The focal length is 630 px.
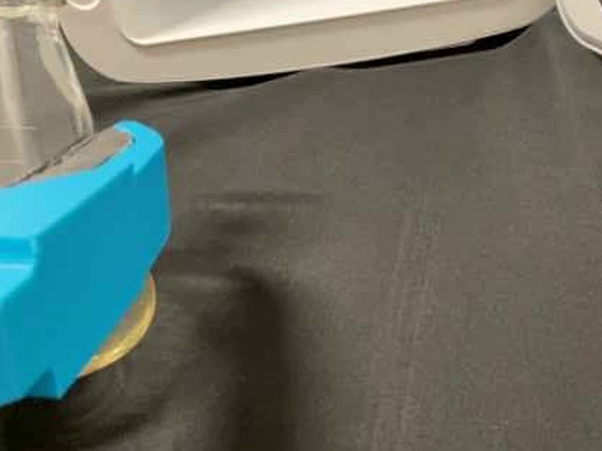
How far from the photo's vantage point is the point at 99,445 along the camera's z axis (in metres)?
0.179

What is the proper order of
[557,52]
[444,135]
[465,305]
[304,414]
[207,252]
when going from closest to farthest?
1. [304,414]
2. [465,305]
3. [207,252]
4. [444,135]
5. [557,52]

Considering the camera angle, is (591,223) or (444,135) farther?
(444,135)

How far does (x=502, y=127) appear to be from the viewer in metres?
0.276

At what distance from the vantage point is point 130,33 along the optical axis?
0.341 m

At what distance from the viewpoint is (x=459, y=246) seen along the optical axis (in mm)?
221

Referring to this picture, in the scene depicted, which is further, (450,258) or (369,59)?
(369,59)

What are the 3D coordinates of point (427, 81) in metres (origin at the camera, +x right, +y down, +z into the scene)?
(0.064, -0.073, 0.321)

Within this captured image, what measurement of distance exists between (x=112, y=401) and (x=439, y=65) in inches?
9.33

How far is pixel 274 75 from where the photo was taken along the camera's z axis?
1.163 feet

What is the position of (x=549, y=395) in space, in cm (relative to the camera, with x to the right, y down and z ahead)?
(6.6, 4.6, 17.0)

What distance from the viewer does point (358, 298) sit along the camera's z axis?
0.209m

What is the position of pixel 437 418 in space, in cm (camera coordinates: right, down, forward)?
(3.7, 5.2, 17.0)

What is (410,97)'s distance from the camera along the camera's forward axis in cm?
31.1

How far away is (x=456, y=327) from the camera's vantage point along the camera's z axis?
193 millimetres

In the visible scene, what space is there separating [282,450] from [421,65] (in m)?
0.232

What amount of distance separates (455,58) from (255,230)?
0.162 metres

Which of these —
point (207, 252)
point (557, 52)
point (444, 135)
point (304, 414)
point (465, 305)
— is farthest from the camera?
point (557, 52)

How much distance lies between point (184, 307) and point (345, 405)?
0.232 ft

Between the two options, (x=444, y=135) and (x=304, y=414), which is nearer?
(x=304, y=414)

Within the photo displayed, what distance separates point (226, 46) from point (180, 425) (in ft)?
0.734

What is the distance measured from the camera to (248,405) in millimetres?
182
